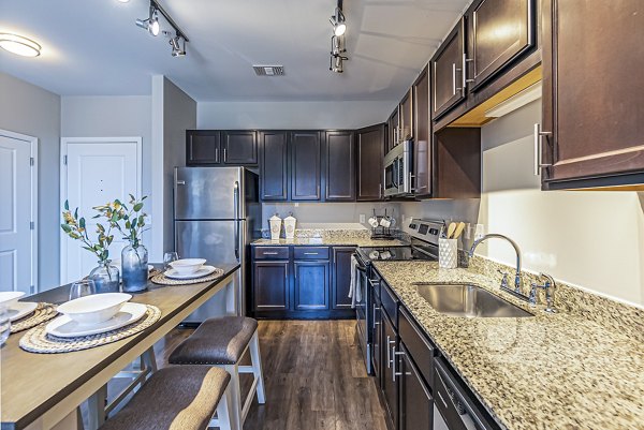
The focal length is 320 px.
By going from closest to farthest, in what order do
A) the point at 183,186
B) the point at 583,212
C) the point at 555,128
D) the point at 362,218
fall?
the point at 555,128 → the point at 583,212 → the point at 183,186 → the point at 362,218

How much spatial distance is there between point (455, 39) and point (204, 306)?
3.30 meters

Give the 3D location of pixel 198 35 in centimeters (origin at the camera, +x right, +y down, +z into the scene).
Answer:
(-99, -143, 258)

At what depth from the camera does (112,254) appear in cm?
394

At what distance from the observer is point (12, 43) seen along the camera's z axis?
2.65 meters

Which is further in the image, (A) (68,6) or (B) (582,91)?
(A) (68,6)

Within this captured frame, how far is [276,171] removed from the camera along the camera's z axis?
4027mm

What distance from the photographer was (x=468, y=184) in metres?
2.16

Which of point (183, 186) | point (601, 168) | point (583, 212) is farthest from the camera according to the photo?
point (183, 186)

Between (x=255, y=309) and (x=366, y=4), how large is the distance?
3133 millimetres

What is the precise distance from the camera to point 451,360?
91cm

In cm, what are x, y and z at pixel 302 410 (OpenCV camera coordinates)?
(-13, 126, 209)

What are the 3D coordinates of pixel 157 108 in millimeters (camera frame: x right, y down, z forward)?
(-1742, -1124, 3422)

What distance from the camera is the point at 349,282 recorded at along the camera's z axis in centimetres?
375

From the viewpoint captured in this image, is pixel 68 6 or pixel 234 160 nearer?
pixel 68 6

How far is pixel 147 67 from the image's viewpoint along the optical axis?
321 cm

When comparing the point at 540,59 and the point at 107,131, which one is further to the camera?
the point at 107,131

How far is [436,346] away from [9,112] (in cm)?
458

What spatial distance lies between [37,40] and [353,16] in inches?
104

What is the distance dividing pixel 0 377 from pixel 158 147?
9.78ft

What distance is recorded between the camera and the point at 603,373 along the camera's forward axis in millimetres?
830

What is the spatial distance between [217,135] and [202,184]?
840 mm

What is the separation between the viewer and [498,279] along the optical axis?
71.2 inches
